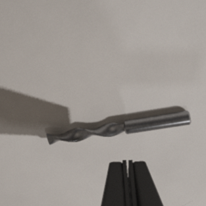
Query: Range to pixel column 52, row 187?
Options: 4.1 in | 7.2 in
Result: 7.2 in
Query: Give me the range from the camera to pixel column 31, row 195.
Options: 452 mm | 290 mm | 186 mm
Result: 186 mm
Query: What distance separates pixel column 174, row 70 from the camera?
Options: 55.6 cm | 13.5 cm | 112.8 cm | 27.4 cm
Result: 13.5 cm
